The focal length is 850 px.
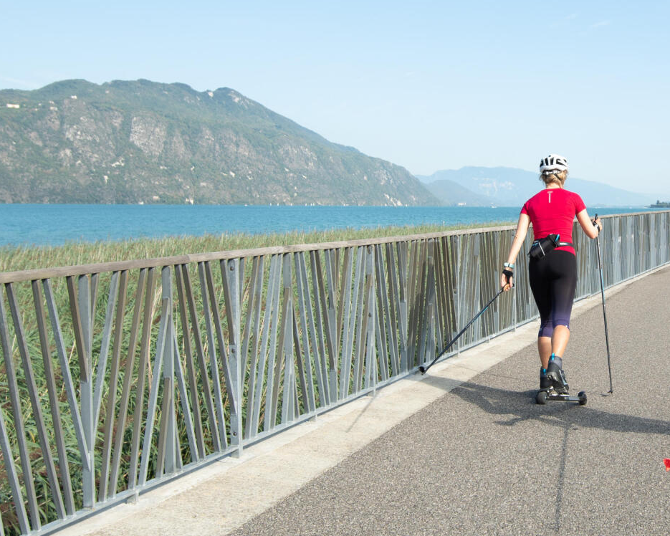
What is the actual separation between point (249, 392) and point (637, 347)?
16.6 feet

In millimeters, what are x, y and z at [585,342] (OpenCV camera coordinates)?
(2945, 886, 9715)

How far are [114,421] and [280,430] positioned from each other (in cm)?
159

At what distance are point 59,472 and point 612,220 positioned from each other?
1251 cm

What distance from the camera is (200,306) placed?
18.2 ft

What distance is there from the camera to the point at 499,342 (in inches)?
394

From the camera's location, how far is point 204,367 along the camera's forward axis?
17.3 ft

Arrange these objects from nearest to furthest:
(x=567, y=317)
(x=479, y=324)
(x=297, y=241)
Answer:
1. (x=567, y=317)
2. (x=479, y=324)
3. (x=297, y=241)

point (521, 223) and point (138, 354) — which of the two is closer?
point (138, 354)

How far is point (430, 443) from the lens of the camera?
223 inches

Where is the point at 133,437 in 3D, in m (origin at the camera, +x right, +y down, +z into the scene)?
(-1.06, 0.91, 4.87)

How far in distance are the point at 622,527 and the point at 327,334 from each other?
118 inches

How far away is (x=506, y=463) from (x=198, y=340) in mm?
2006

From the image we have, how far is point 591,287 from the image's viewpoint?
14.5m

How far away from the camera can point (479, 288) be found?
380 inches

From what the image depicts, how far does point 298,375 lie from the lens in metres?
6.37

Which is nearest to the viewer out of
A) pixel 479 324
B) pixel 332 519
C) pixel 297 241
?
pixel 332 519

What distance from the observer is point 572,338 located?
10.0 metres

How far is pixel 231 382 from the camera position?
5.40 meters

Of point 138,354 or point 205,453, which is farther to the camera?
point 205,453

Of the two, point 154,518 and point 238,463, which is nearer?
point 154,518

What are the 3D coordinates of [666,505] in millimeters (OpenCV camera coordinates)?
(1735, 1252, 4288)

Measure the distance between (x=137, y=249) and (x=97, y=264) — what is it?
733 inches
